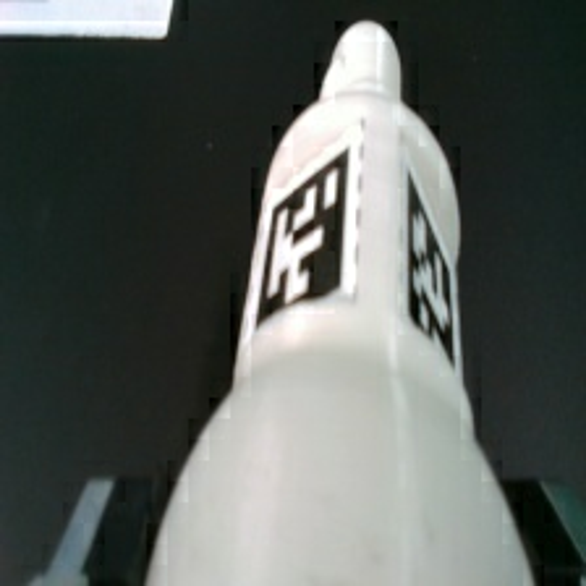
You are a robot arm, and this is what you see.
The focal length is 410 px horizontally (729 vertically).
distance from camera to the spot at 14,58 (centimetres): 15
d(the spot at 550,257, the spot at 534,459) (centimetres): 4
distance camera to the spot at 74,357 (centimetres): 11
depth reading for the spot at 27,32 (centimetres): 15
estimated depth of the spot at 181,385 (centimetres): 11
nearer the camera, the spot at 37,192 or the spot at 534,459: spot at 534,459
